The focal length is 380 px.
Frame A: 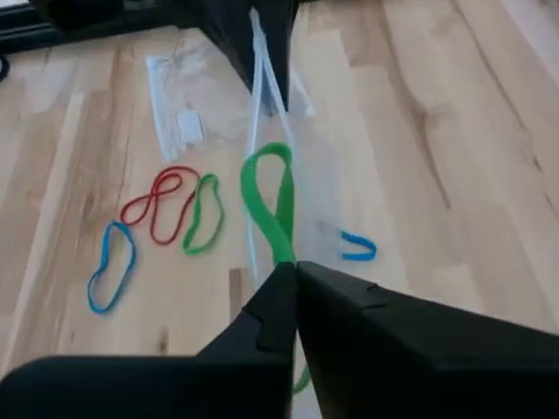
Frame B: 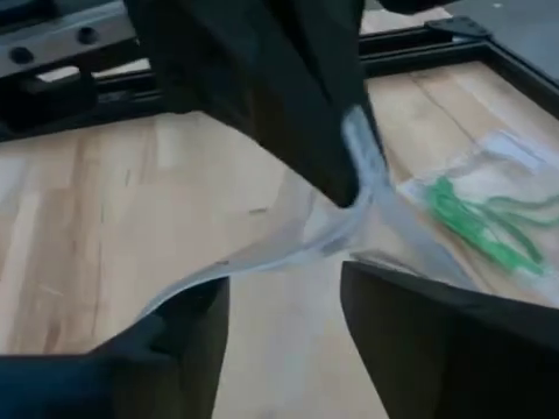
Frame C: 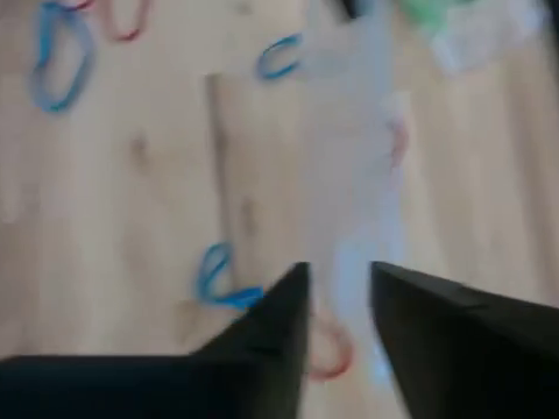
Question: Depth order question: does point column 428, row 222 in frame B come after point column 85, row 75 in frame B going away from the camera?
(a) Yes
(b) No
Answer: (a)

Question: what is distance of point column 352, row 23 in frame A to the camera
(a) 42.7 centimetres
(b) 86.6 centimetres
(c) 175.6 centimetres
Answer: (a)

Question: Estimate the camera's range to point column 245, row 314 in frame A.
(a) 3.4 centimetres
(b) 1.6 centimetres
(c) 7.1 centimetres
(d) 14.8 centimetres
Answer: (c)

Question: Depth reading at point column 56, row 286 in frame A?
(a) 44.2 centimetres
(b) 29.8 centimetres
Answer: (b)

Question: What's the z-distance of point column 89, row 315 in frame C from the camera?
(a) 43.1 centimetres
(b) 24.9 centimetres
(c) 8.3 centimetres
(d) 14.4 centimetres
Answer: (b)

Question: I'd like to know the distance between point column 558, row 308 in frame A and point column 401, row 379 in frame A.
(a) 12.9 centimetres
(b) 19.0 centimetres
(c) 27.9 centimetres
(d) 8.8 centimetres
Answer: (c)

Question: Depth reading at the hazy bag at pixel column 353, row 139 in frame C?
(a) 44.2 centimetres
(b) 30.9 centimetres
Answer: (b)

